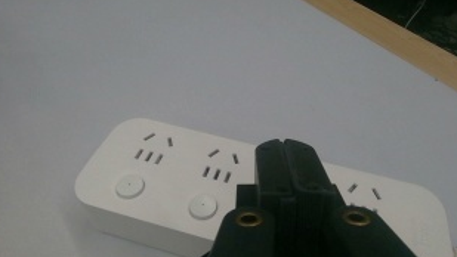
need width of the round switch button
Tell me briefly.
1.5 cm, roughly.
